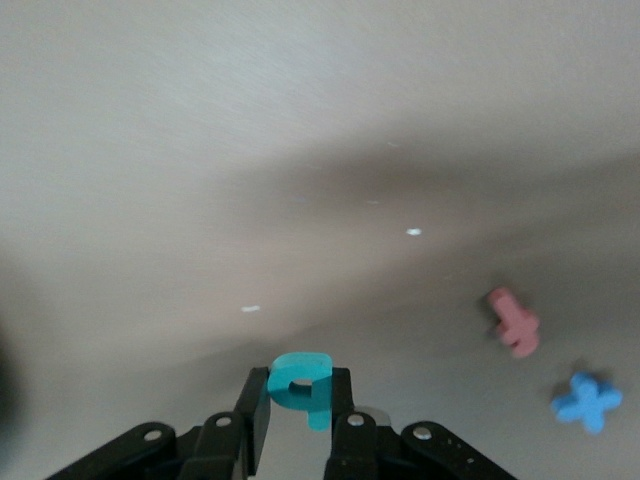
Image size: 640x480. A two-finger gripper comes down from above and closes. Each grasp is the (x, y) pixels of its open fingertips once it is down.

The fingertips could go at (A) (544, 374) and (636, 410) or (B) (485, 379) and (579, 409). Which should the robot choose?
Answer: A

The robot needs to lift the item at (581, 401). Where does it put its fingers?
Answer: [[546, 451], [631, 344]]

